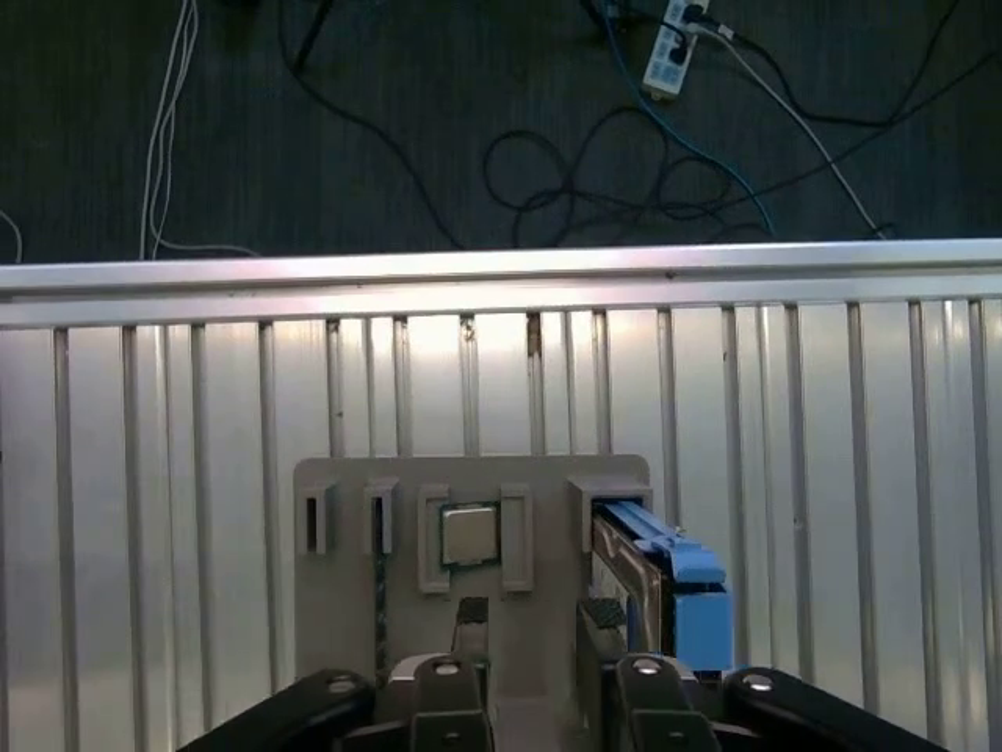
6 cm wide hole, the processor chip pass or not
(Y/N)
Y.
